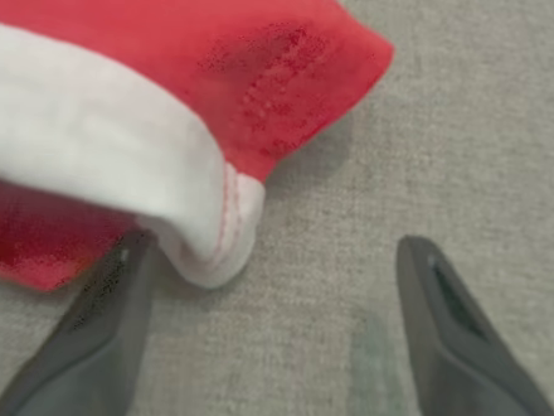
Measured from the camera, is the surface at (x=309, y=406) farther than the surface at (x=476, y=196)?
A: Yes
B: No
B: No

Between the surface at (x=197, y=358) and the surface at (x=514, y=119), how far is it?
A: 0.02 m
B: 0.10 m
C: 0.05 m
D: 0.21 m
B: 0.10 m

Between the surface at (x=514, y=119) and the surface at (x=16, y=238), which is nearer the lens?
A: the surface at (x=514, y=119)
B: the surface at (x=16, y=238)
B: the surface at (x=16, y=238)

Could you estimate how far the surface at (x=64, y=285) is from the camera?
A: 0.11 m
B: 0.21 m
A: 0.11 m

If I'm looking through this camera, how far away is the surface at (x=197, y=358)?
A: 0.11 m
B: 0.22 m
A: 0.11 m

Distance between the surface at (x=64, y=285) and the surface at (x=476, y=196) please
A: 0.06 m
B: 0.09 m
B: 0.09 m

